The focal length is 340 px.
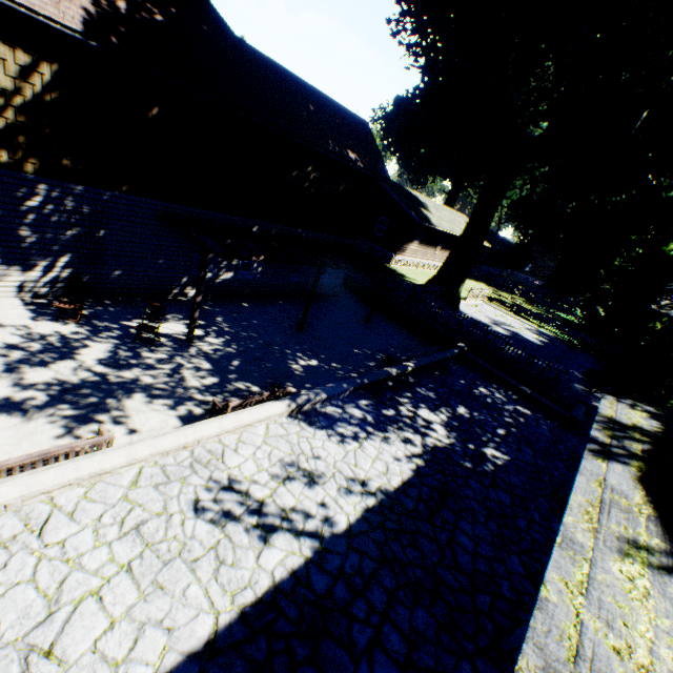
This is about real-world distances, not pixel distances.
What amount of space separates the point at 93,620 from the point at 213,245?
18.0 m

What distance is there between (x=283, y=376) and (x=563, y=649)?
9.37 m

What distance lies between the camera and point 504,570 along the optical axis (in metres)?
6.09

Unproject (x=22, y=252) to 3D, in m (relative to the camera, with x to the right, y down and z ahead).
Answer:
(-8.70, -2.32, 9.33)

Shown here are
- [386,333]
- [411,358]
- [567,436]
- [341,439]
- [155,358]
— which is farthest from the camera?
[386,333]

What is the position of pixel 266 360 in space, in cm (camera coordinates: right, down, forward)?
(-238, 80, 1144)

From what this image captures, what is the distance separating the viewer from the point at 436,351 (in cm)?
1742

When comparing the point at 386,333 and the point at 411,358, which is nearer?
the point at 411,358

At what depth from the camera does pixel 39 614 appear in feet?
11.8

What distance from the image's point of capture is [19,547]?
13.2ft

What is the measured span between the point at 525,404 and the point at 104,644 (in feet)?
45.1

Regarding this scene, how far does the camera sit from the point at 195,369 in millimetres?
9688

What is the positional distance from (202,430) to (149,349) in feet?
16.1

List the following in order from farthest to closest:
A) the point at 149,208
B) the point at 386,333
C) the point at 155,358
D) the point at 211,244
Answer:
the point at 211,244
the point at 386,333
the point at 149,208
the point at 155,358

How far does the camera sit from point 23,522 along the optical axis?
167 inches

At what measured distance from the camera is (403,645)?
450cm

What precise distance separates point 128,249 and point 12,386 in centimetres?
560

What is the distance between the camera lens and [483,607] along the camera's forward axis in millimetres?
5348

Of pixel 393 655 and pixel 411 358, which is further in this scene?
pixel 411 358

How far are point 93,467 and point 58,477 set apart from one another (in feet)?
1.29

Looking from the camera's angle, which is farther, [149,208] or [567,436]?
[567,436]

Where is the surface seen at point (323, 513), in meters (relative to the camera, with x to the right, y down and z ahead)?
(-0.23, 3.07, 5.83)

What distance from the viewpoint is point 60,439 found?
6.46 m
